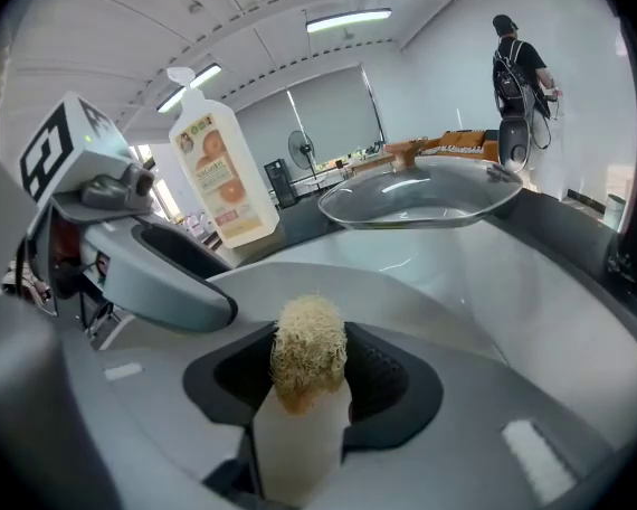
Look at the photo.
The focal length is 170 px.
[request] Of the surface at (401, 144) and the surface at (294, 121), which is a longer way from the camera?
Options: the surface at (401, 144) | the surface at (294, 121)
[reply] the surface at (294, 121)
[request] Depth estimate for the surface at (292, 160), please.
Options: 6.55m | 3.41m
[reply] 3.41m
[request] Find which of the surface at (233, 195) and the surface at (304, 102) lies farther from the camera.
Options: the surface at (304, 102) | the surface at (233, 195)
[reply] the surface at (304, 102)
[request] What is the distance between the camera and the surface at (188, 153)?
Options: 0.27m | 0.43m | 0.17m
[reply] 0.17m
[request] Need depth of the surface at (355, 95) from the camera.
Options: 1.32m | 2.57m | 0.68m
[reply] 2.57m
